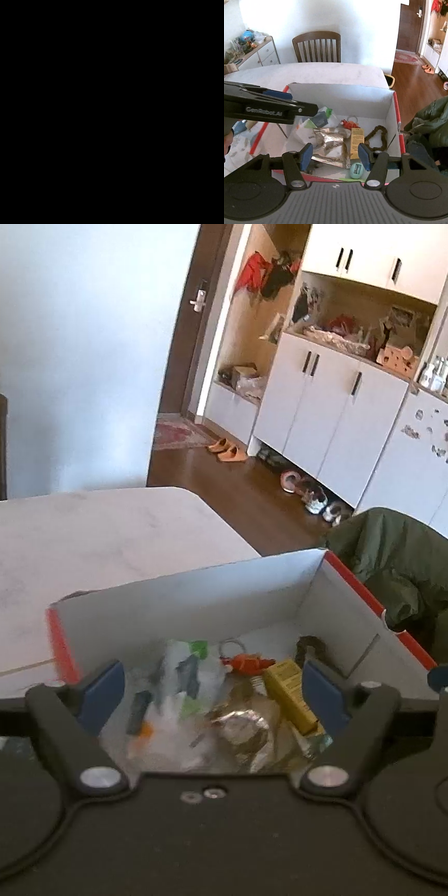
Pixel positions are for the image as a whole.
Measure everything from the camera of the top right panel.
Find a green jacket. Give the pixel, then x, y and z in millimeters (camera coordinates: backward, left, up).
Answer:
(444,124), at (-438, -498, -53)

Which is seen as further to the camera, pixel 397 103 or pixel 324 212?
pixel 397 103

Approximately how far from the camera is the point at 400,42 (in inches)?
87.62

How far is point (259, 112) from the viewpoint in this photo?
0.10 meters

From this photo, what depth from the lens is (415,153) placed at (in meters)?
0.45

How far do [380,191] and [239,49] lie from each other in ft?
4.77

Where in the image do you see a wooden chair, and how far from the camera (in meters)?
(318, 46), 1.095 meters

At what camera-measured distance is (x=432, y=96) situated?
1.45m

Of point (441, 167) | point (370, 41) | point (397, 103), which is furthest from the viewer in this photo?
point (370, 41)

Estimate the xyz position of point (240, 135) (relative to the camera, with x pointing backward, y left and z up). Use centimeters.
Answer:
(-34.8, 32.6, -7.7)

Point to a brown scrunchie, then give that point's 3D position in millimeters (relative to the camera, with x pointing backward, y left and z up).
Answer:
(378, 138), at (-317, -110, -67)

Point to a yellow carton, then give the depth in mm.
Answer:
(356,139), 284 mm

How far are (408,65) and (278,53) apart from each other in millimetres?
2136

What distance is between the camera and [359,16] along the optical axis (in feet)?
2.94

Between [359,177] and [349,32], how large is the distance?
1.18m

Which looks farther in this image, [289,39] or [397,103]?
[289,39]

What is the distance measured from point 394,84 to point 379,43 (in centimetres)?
73.5

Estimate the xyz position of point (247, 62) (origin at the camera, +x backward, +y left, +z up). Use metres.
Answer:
(-0.823, 0.726, 0.415)

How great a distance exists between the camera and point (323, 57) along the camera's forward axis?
1167 mm

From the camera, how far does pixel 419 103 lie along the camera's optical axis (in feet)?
4.51

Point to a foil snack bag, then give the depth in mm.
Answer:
(331, 145), 273 mm

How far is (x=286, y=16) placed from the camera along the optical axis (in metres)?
0.93

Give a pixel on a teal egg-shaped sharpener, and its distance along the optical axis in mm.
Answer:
(356, 170), 248 mm
